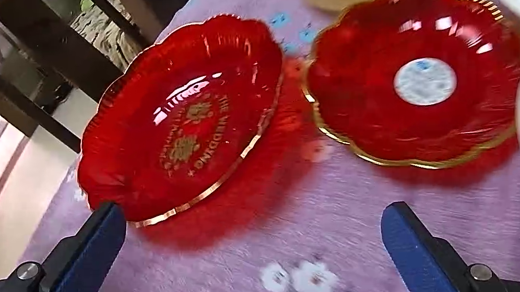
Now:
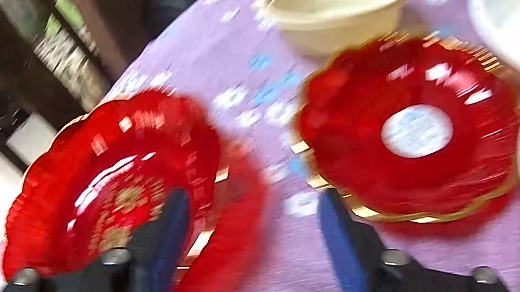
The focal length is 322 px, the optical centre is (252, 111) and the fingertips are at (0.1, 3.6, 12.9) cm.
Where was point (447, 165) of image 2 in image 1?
[451, 114]
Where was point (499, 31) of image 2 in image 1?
out of view
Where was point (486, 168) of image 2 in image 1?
[488, 118]
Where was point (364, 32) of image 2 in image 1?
out of view
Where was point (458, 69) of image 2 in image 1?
[465, 20]
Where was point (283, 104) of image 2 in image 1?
[300, 59]
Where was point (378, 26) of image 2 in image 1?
out of view
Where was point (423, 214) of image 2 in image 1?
[423, 160]
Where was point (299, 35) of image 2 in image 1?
out of view
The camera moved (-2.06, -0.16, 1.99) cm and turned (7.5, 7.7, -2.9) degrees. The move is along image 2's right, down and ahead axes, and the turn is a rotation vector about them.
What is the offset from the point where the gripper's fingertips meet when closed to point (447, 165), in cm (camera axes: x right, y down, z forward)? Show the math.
Same point in image 1: (451, 114)
Lens distortion: large, but it has little effect on this depth
Corrected for the turn = (451, 114) rotated by (-7.5, -7.7, 2.9) degrees = (396, 163)
Disparity in x = 396 - 447 = -51 px
Pixels from centre = 396 - 252 = 144 px
Depth = (focal length × move right - pixels from centre × move ahead) / disparity = (322 × (-2.06) - 144 × 1.99) / (-51) = (-663.32 - 286.56) / (-51) = -949.88 / (-51) = 18.6 cm
Right of the camera ≈ 13.1 cm
Down from the camera ≈ 3.6 cm
Offset = (right, down, depth) - fingertips = (13.1, 3.6, 18.6) - (0.1, 3.6, 12.9) = (13.0, 0.0, 5.7) cm
Between the fingers? no
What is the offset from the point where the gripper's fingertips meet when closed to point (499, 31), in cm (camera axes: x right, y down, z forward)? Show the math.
Same point in image 1: out of view, so can't triangulate
Depth by eye ≈ 22.2 cm
Right of the camera ≈ 22.6 cm
Down from the camera ≈ -7.3 cm
Offset = (right, down, depth) - fingertips = (22.6, -7.3, 22.2) - (0.1, 3.6, 12.9) = (22.5, -10.9, 9.3) cm
Between the fingers? no
